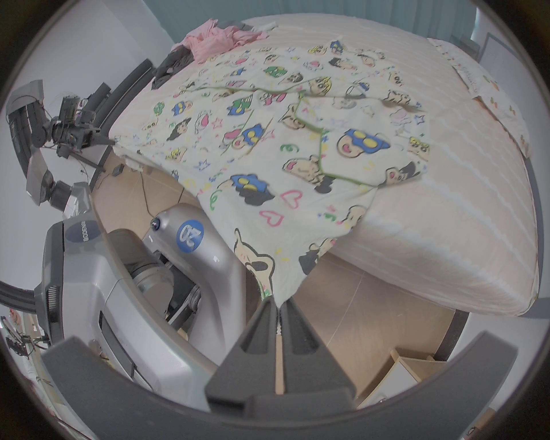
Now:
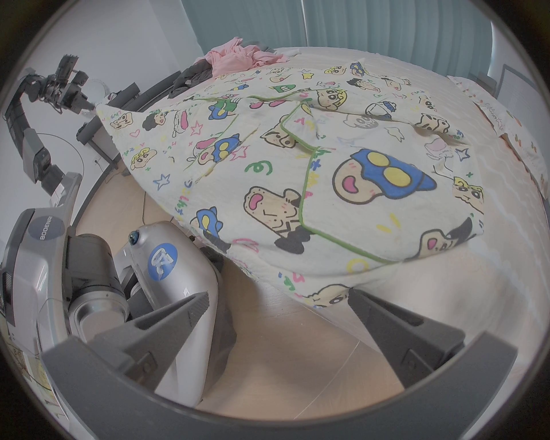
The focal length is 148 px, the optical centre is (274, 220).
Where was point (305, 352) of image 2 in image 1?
[326, 296]
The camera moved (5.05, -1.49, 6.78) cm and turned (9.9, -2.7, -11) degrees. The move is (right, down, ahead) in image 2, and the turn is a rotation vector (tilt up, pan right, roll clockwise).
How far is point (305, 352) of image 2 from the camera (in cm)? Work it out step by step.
Match in image 1: (326, 296)
Lens distortion: too large to triangulate
Depth by eye ~ 35.8 cm
